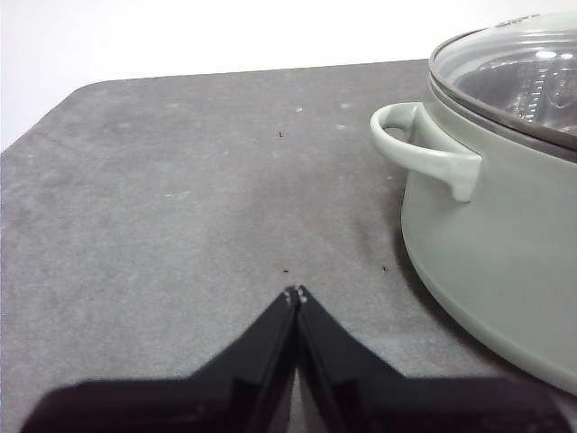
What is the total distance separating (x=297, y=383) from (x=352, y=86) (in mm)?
514

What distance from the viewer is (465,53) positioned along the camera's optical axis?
0.281m

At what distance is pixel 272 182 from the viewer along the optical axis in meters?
0.420

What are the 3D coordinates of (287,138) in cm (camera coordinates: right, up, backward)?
(-1.0, 9.7, -50.6)

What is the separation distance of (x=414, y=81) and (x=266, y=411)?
0.638 meters

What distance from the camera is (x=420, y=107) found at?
23.4cm

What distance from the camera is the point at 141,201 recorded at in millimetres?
404

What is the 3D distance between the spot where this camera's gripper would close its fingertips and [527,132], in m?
0.120

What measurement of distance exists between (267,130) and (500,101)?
11.73 inches

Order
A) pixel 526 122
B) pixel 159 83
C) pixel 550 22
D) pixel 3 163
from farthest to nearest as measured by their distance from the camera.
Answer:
1. pixel 159 83
2. pixel 3 163
3. pixel 550 22
4. pixel 526 122

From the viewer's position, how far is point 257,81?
2.261 feet

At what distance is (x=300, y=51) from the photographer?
73.7 centimetres

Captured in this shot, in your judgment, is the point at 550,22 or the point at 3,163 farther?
the point at 3,163

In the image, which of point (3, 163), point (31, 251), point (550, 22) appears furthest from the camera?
point (3, 163)

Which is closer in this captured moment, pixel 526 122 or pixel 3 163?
pixel 526 122

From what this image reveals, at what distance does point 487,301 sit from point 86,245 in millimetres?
311

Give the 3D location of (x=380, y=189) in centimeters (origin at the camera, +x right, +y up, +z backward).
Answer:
(8.2, 2.6, -39.6)

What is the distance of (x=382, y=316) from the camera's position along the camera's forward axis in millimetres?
273

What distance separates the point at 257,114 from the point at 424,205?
384mm

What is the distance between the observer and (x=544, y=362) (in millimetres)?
206

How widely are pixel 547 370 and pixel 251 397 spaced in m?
0.201

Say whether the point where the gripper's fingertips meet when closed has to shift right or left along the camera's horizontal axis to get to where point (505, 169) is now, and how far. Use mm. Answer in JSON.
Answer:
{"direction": "right", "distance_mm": 92}

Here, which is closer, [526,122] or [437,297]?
[526,122]

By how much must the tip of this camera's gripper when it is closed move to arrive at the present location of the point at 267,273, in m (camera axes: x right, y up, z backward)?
(-0.021, -0.016, -0.179)

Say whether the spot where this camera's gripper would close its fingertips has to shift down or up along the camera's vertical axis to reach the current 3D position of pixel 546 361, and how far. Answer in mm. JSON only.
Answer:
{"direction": "down", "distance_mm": 45}

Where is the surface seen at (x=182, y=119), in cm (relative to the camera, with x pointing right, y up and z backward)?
(-15.7, 13.6, -57.4)

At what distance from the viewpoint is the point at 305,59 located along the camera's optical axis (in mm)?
746
